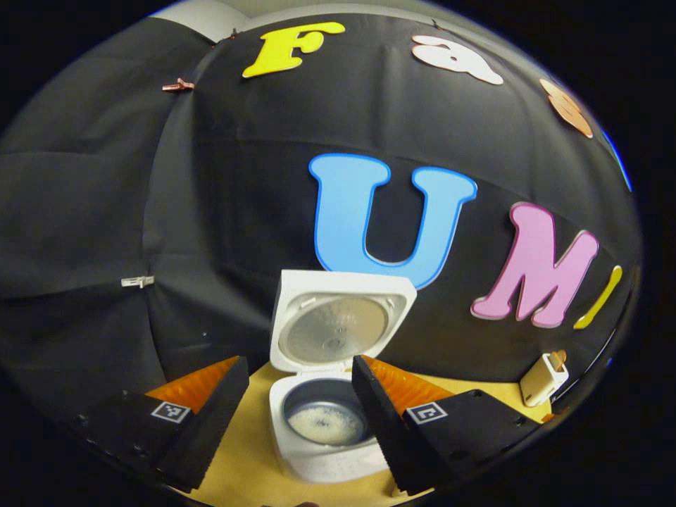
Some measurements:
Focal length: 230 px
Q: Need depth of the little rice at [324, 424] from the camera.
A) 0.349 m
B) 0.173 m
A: A) 0.349 m
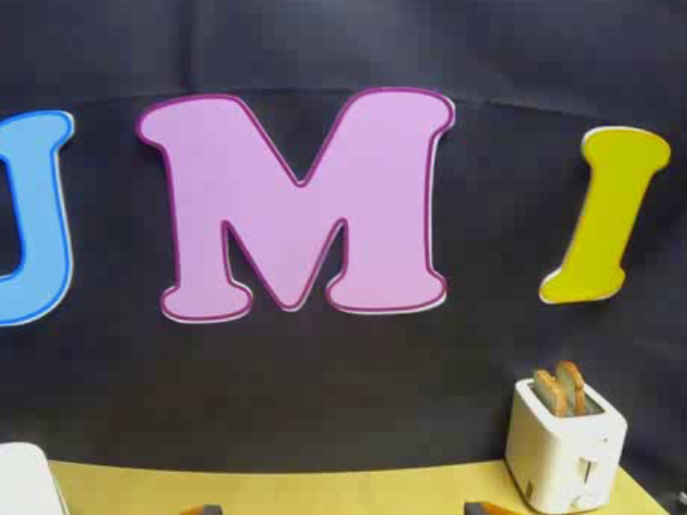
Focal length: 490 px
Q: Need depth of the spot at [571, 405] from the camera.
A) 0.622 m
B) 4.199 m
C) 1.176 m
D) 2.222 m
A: A) 0.622 m
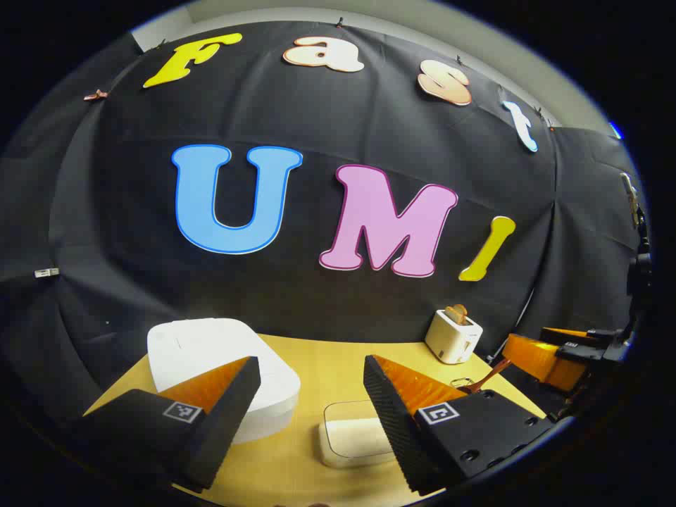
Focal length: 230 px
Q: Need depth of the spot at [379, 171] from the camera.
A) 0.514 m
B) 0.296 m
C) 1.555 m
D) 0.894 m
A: A) 0.514 m
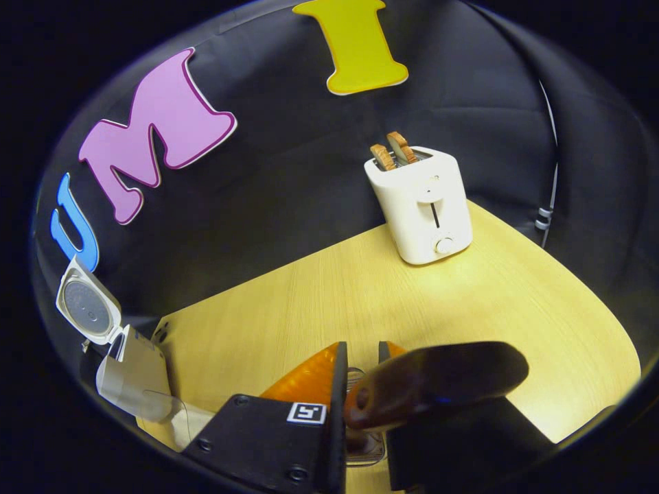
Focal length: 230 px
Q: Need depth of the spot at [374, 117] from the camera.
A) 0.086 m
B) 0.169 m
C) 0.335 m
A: C) 0.335 m
